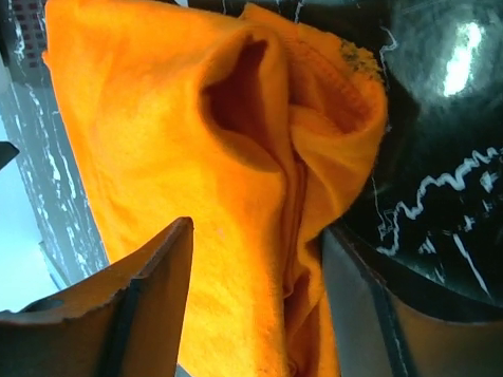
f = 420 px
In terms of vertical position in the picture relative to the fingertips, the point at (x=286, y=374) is further down.
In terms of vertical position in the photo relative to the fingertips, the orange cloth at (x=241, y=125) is further up.
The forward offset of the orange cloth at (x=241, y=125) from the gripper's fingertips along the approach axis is 1.2 centimeters.
